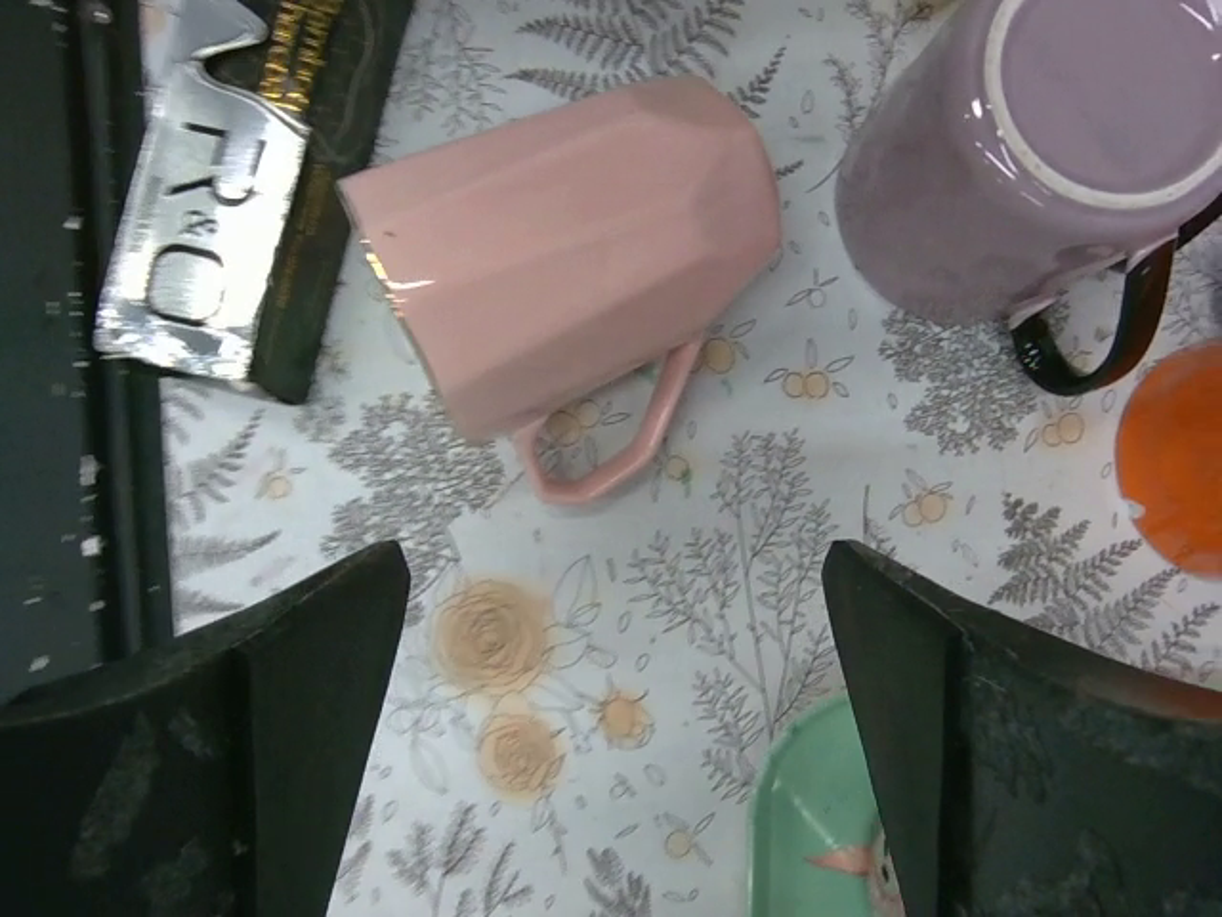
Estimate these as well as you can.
Any idea how wide the pink mug @ (554, 249) is (millimetres)?
approx. 107 mm

Tell me the distance between the camera and the glossy round orange mug @ (1169, 440). [millimetres]
approx. 251 mm

Can you tell how far the mauve mug @ (1041, 151) is from the camera (millimetres)?
approx. 187 mm

